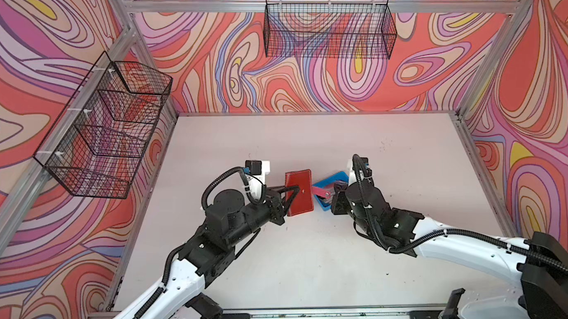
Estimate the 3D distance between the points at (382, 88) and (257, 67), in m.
0.492
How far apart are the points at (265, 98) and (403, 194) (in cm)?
64.5
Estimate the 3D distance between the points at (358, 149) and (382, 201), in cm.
52.8
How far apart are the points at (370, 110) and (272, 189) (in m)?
0.733
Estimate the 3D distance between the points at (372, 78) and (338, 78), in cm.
12.9
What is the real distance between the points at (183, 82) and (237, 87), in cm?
20.6
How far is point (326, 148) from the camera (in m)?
1.126
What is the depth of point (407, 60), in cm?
111.1
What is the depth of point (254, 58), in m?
1.096
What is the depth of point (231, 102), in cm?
123.9
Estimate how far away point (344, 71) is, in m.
1.147
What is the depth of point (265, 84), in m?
1.184
